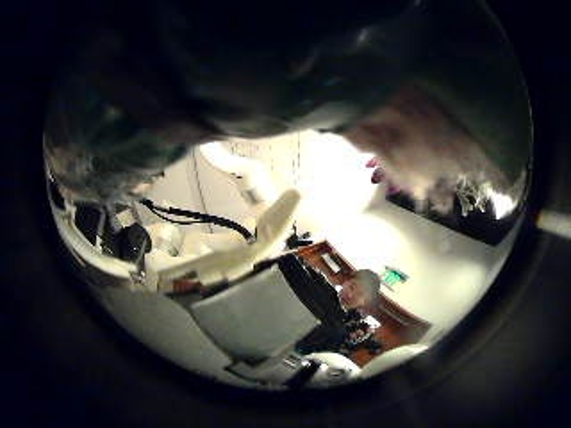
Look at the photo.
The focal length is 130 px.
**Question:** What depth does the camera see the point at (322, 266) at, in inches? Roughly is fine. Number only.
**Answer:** 41

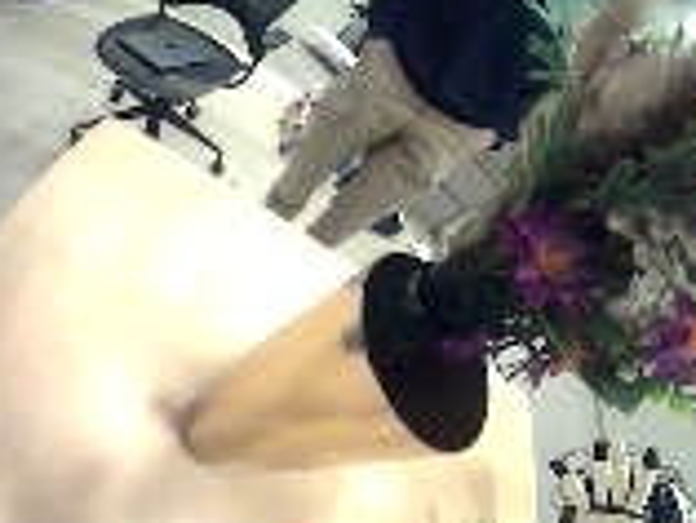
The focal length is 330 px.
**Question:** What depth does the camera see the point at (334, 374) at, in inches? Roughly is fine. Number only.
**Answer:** 6

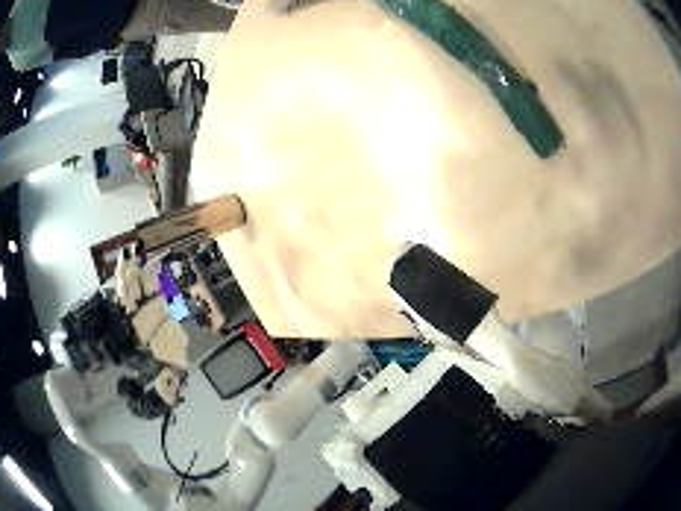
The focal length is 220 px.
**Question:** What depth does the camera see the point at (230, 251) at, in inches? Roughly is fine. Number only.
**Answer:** 30

